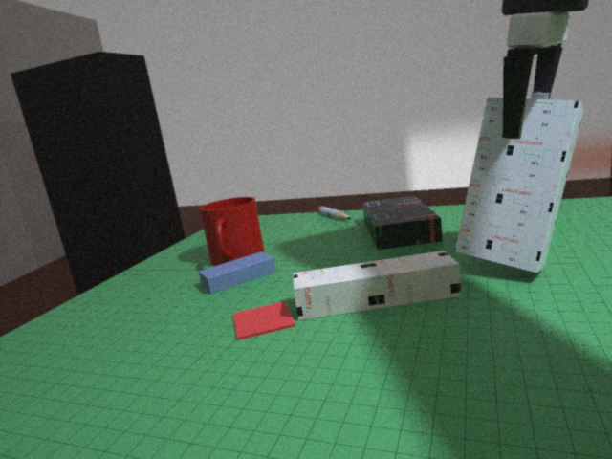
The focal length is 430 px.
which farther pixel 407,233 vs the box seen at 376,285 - Pixel 407,233
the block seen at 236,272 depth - 586 mm
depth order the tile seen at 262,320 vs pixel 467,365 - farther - The tile seen at 262,320
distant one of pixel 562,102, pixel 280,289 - Pixel 280,289
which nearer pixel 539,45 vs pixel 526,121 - Pixel 539,45
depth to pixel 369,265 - 486 mm
